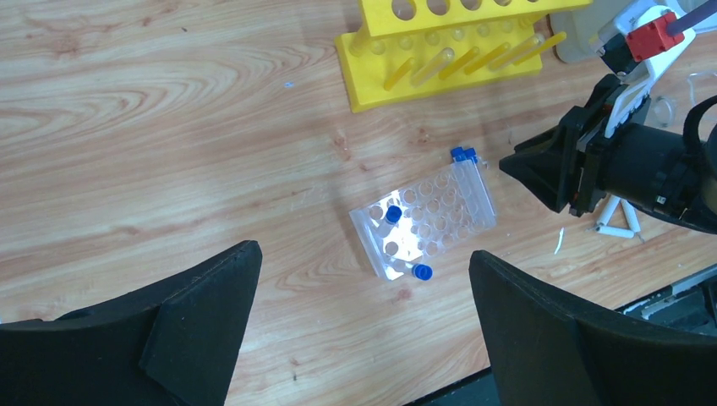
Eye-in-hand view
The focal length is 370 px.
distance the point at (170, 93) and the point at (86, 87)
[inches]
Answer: Approximately 2.6 inches.
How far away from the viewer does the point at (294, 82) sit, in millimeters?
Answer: 363 millimeters from the camera.
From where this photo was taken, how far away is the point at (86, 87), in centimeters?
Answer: About 31.7 centimeters from the camera.
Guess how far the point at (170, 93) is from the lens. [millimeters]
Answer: The point at (170, 93) sits about 334 millimeters away.
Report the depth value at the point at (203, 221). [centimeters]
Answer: That's 34.1 centimeters.
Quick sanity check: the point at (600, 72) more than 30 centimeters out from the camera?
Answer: Yes
